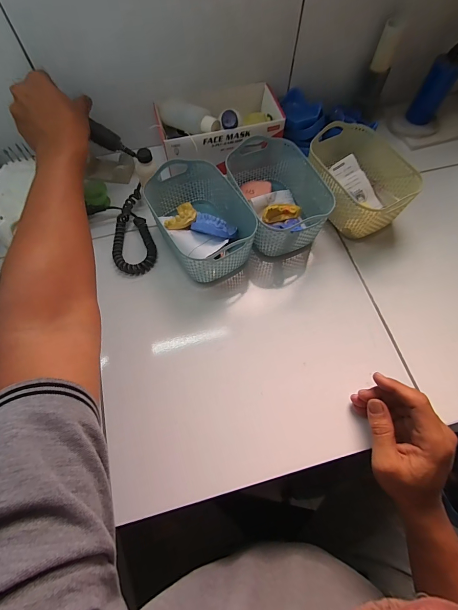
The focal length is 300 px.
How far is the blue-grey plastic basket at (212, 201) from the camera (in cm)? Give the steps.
Endpoints: (168, 161), (234, 272)
True size ≈ 19.5 cm
Size in the image = √((234 - 168)² + (272 - 161)²) = 129 px
Depth = focal length · true size / size in the image = 300 · 19.5 / 129 = 45.3 cm
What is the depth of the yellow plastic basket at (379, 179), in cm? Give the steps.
Endpoints: (315, 136), (395, 219)
True size ≈ 18.6 cm
Size in the image = √((395 - 315)² + (219 - 136)²) = 115 px
Depth = focal length · true size / size in the image = 300 · 18.6 / 115 = 48.5 cm
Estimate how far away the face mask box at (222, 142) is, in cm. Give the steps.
Endpoints: (162, 144), (285, 118)
True size ≈ 21.6 cm
Size in the image = √((285 - 162)² + (144 - 118)²) = 126 px
Depth = focal length · true size / size in the image = 300 · 21.6 / 126 = 51.4 cm
